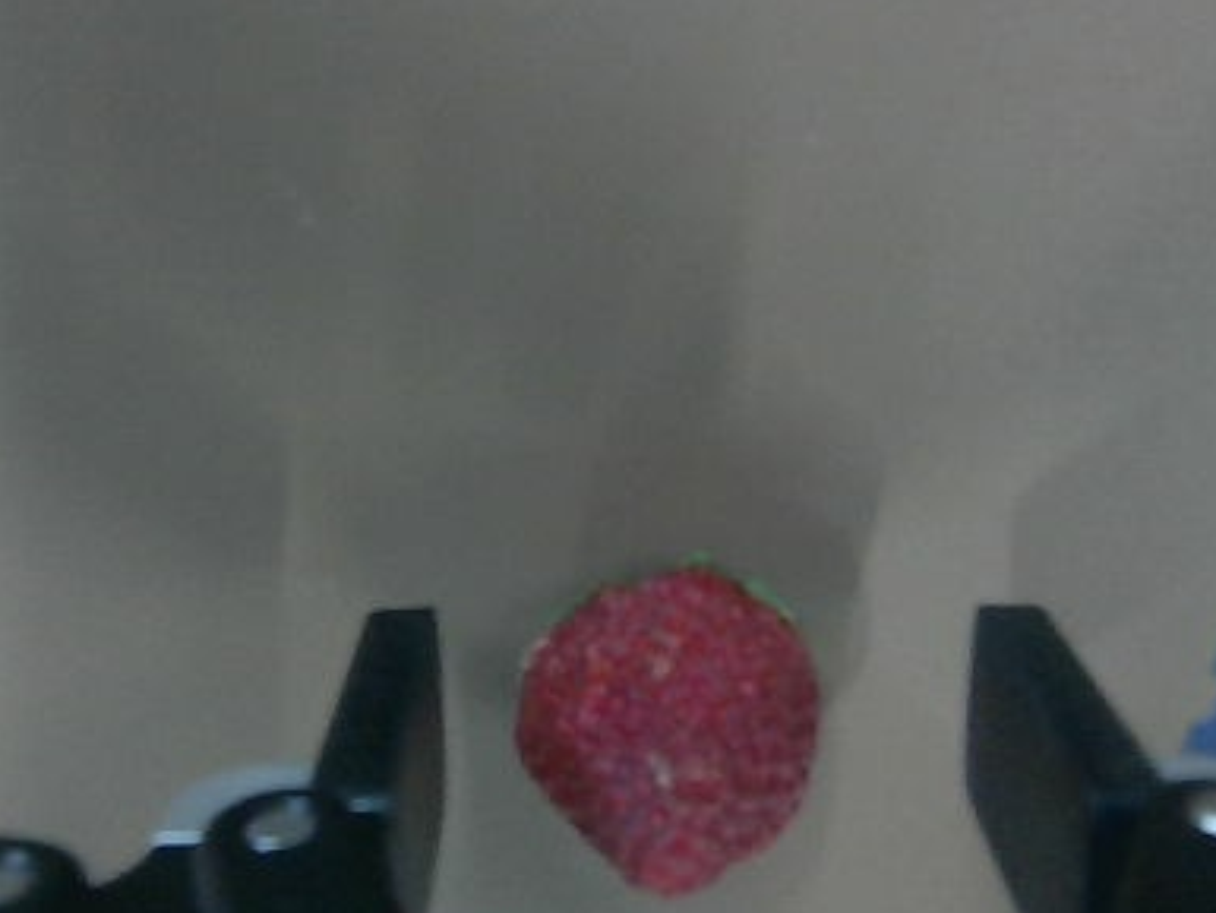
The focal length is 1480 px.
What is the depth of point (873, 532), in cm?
16.2
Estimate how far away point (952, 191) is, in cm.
14.6
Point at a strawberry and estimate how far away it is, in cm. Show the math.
Location: (671, 699)
Endpoints: (576, 610), (783, 828)
Size in the image = √((783 − 576)² + (828 − 610)²) = 301 px
Physical size ≈ 3.2 cm
Distance = focal length × physical size ÷ size in the image = 1480 × 3.2 ÷ 301 = 15.7 cm
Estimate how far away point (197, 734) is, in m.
0.181
